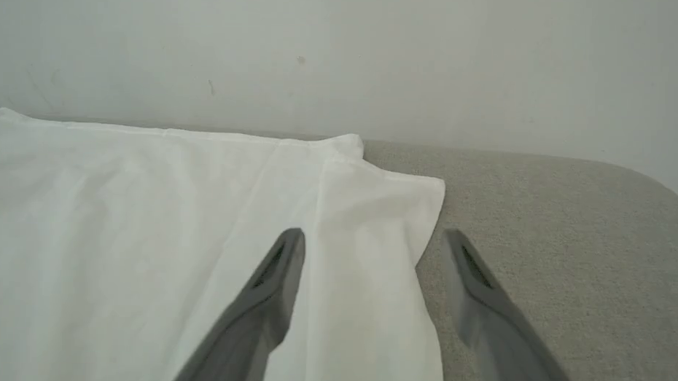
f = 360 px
point (574, 111) depth (from camera) (m): 0.441
point (449, 342) z-depth (m): 0.176
lens-to-point (33, 249) distance (m): 0.212
point (291, 60) observed depth (m): 0.455
sensor-to-point (38, 139) distance (m): 0.334
point (439, 172) camera distance (m): 0.314
sensor-to-point (249, 67) distance (m): 0.467
spatial distance point (249, 67) to point (574, 111) (m): 0.428
